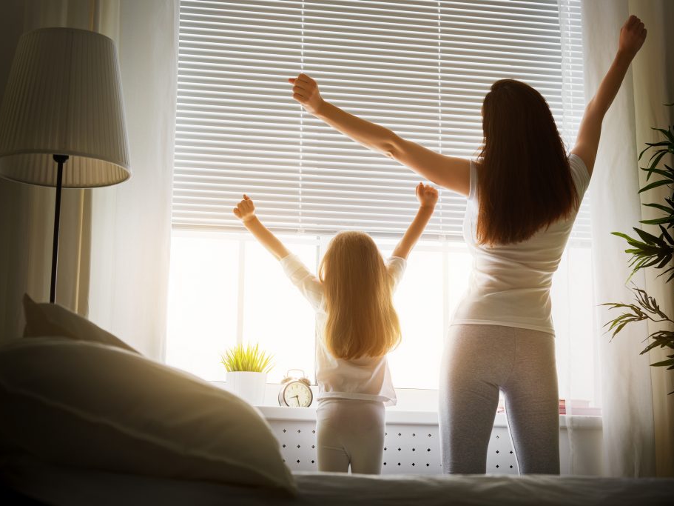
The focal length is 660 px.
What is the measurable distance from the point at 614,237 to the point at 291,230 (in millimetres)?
1264

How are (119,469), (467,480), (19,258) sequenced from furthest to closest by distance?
1. (19,258)
2. (467,480)
3. (119,469)

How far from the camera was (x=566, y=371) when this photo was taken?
2510 millimetres

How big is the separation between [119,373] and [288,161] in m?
1.94

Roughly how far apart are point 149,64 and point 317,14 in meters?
0.76

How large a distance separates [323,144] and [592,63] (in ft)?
3.75

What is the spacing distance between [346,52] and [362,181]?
56 cm

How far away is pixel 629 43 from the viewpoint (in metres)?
2.24

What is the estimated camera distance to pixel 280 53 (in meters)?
2.76

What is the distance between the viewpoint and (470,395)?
1789mm

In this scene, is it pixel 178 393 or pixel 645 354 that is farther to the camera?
pixel 645 354

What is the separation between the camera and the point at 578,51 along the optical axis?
278cm

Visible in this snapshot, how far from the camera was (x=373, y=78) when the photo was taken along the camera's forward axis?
2.78 m

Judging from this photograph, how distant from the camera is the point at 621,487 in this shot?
95 cm

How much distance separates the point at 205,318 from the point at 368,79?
122 centimetres

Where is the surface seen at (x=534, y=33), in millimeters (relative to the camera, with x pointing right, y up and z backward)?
(873, 968, -2916)

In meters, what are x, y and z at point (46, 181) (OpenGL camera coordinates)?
(-0.93, 0.23, -2.08)

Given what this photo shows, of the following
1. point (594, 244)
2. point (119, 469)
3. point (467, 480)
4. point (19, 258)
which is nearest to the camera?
point (119, 469)

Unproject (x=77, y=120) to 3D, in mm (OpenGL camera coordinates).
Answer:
(-720, 367, -1802)

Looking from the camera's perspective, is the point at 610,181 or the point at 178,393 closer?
the point at 178,393

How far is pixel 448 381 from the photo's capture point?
5.96 ft

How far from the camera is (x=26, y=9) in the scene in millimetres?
2320
